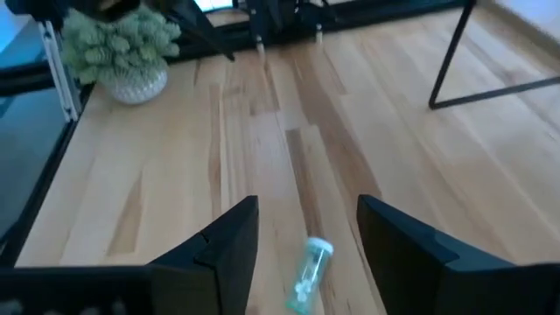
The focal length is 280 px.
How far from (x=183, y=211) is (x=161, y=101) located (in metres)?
0.214

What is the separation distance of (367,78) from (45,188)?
46.9cm

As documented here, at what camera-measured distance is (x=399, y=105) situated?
1.270ft

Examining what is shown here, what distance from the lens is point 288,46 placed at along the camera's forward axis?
510mm

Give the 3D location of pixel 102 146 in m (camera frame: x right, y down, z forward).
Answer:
(-0.260, -0.016, 0.401)

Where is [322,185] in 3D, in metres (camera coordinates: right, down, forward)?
(0.042, 0.031, 0.322)

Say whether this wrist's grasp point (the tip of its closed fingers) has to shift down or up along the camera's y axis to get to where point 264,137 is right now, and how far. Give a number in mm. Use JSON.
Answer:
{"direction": "up", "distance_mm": 45}

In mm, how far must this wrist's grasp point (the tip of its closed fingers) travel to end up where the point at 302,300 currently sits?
169

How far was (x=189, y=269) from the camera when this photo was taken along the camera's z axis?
5.6 cm

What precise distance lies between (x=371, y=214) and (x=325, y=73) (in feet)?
1.282

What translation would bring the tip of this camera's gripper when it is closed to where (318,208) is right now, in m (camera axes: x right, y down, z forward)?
(0.026, 0.036, 0.195)

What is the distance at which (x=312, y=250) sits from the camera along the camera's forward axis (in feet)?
0.847

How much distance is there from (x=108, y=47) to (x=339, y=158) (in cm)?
32.9

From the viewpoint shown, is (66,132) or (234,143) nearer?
(234,143)

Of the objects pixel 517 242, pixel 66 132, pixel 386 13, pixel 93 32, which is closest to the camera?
pixel 517 242

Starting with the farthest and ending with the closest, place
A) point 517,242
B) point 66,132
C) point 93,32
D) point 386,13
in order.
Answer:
point 386,13 > point 66,132 > point 93,32 > point 517,242

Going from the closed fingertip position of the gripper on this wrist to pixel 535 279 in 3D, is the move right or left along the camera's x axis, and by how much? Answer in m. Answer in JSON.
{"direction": "right", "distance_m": 0.024}

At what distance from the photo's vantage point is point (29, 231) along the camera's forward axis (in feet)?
1.068

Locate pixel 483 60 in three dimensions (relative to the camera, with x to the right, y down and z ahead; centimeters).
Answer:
(30.2, -14.7, 42.7)

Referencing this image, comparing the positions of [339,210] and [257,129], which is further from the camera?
[257,129]

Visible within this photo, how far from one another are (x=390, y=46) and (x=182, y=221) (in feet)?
1.383

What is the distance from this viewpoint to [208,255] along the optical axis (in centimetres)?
6.2

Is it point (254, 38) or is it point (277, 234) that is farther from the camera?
point (254, 38)

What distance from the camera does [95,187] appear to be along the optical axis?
355 mm

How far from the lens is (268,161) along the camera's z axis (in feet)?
1.156

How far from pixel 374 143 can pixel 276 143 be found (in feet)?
0.405

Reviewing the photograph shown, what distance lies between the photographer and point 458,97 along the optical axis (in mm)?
385
